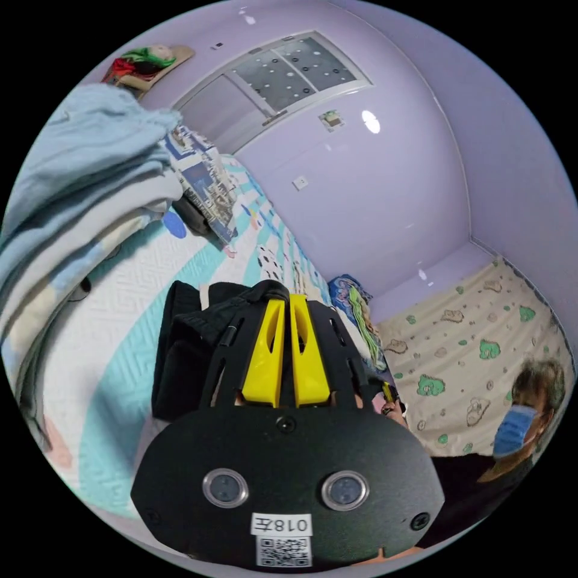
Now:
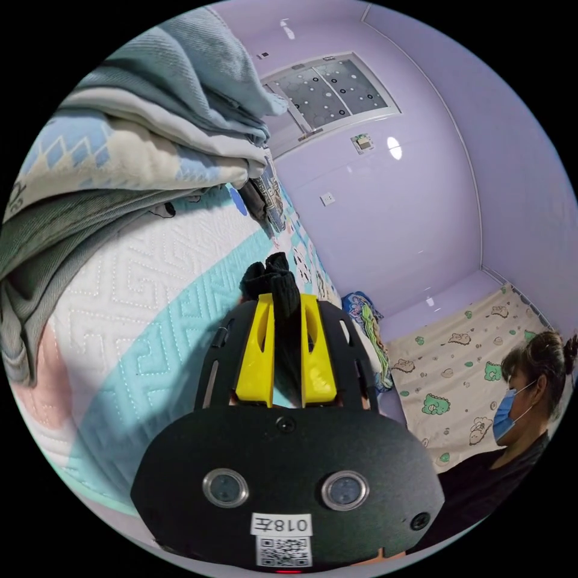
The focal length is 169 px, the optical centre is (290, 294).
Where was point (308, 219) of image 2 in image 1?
[282, 206]
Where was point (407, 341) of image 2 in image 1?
[398, 320]
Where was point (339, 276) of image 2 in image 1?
[323, 259]
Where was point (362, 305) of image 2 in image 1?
[349, 288]
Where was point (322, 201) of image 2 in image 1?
[295, 186]
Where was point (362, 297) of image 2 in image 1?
[349, 280]
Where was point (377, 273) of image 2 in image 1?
[362, 254]
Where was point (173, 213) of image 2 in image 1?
[88, 289]
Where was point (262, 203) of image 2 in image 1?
[200, 217]
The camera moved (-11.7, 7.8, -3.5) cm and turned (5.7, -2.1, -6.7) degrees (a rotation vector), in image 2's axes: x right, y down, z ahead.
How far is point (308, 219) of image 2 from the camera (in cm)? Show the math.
In image 1: (282, 206)
Lens distortion: too large to triangulate
Depth ≈ 175.4 cm
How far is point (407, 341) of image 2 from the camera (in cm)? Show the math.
In image 1: (398, 320)
Lens distortion: too large to triangulate
Depth ≈ 183.4 cm
